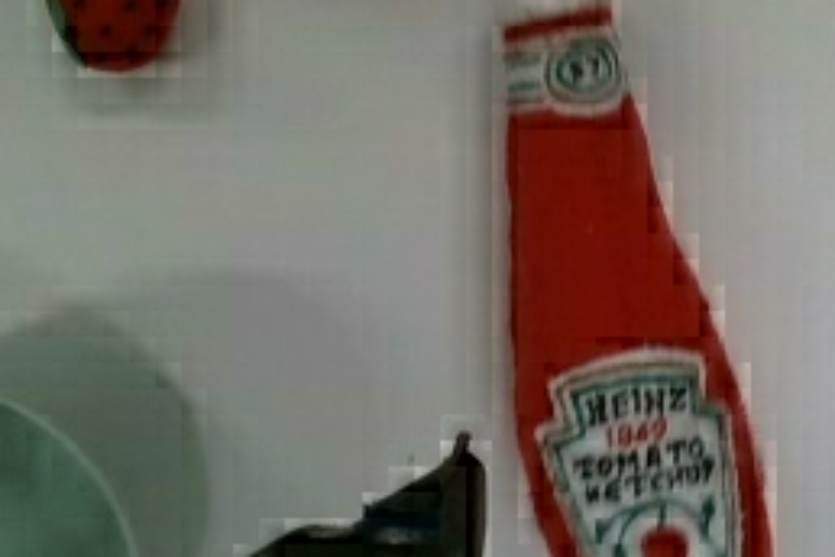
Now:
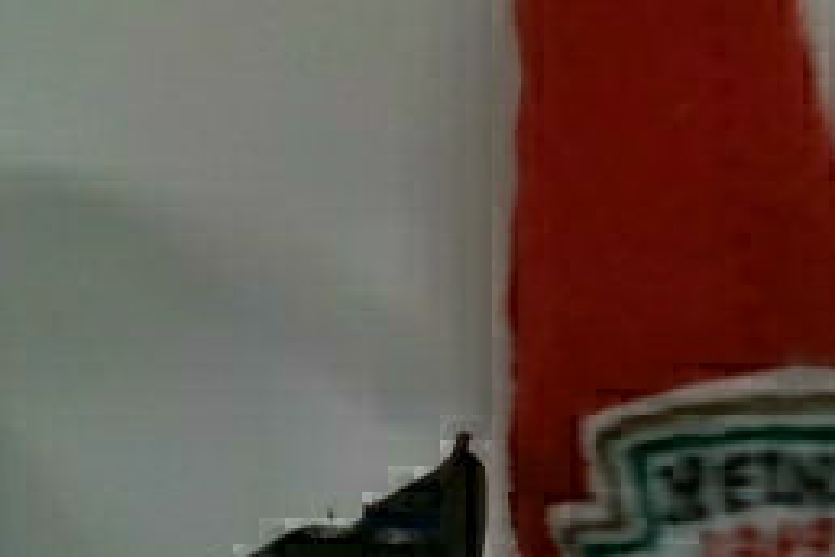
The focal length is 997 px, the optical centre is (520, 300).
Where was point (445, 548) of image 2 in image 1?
on the gripper
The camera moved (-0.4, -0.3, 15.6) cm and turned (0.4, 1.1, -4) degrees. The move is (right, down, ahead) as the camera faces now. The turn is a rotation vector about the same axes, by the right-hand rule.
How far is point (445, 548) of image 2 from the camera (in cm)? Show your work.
Same point in image 1: it moves with the camera, so can't triangulate
Depth ~ 12.0 cm
